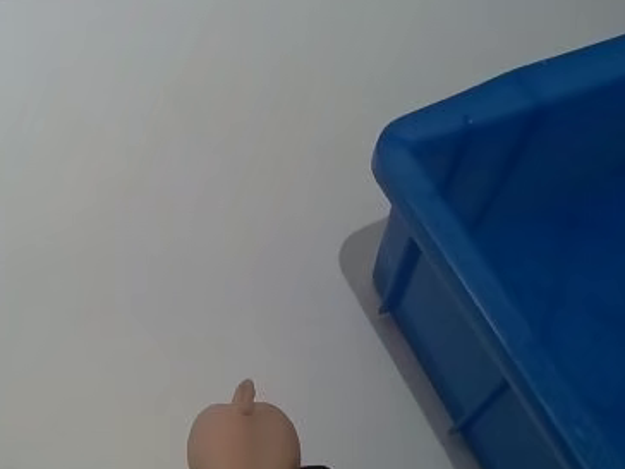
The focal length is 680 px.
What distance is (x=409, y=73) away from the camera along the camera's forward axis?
0.295 meters

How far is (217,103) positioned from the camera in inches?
10.66

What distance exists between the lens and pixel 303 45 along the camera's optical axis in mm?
294

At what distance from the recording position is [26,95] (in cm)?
25.9

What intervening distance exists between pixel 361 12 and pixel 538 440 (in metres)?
0.207

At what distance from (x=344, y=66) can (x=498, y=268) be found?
110mm

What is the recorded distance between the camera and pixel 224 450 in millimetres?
168

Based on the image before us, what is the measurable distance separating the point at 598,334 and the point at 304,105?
0.445ft

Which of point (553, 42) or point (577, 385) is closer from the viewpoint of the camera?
point (577, 385)

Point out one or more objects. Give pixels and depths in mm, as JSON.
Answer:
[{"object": "box", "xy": [569, 174], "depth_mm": 241}, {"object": "tabletop", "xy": [19, 210], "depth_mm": 232}]

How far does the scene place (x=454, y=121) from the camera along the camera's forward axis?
0.612ft

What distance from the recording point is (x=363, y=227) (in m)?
0.252

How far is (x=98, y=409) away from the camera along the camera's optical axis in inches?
7.94

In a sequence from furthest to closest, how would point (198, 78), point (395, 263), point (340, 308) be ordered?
point (198, 78)
point (340, 308)
point (395, 263)

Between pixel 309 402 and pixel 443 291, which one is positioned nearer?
pixel 443 291

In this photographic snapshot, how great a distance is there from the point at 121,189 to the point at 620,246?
7.03 inches

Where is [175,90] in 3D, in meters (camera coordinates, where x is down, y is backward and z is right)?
(-0.058, -0.271, -0.055)

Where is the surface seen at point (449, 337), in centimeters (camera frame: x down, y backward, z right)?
(2.9, -19.6, 3.8)
